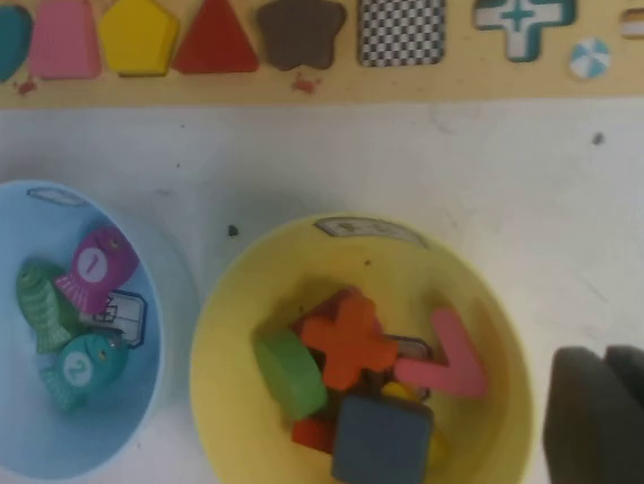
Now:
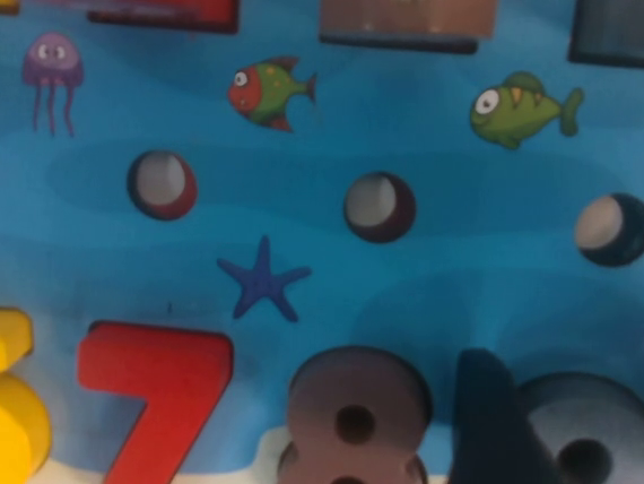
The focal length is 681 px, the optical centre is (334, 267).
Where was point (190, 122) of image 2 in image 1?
out of view
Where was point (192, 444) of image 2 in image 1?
out of view
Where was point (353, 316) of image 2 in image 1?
out of view
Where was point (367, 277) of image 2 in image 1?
out of view
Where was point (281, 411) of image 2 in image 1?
out of view
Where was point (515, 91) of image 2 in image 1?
out of view
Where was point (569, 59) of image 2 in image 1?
out of view
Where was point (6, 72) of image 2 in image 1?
out of view
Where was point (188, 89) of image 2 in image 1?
out of view
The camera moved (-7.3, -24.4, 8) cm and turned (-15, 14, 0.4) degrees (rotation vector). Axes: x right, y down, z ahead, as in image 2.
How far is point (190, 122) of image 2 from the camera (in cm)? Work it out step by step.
Match in image 1: out of view, so can't triangulate
Depth ≈ 11.6 cm
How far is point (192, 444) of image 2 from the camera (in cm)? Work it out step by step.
Match in image 1: out of view, so can't triangulate
Depth ≈ 13.2 cm
